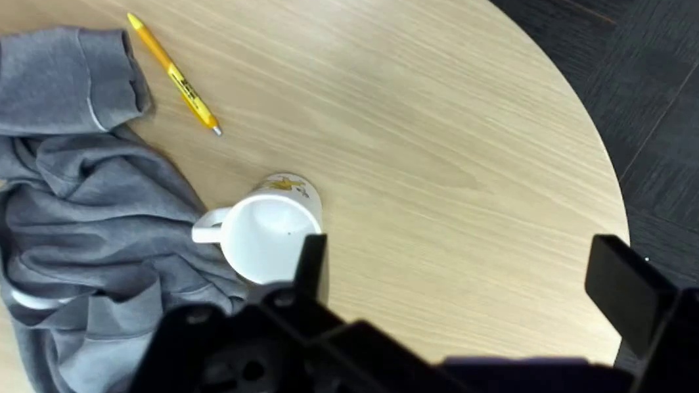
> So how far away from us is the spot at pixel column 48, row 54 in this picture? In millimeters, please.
About 466 millimetres.
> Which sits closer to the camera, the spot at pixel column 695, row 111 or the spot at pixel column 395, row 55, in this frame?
The spot at pixel column 395, row 55.
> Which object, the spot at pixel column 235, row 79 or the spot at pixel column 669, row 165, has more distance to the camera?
The spot at pixel column 669, row 165.
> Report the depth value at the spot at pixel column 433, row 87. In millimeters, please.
About 483 millimetres.
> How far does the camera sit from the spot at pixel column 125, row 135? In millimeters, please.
About 499 millimetres.
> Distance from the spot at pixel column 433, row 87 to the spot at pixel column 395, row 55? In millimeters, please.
About 50 millimetres.
